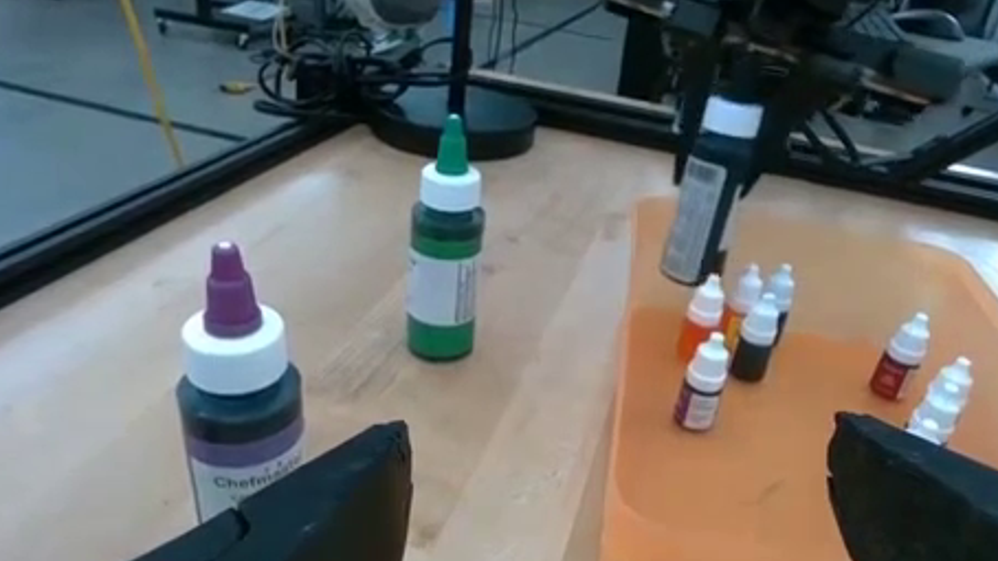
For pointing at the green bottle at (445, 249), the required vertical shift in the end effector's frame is down.
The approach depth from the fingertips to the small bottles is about 241 mm.
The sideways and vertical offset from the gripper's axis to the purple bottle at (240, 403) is 99 mm left and 39 mm down.
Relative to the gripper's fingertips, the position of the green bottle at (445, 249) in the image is higher.
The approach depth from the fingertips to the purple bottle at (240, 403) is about 86 mm.
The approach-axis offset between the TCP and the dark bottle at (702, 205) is 262 mm.
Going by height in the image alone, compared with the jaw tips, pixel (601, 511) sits lower.
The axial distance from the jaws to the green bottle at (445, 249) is 224 mm.
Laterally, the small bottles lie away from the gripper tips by 95 mm right.
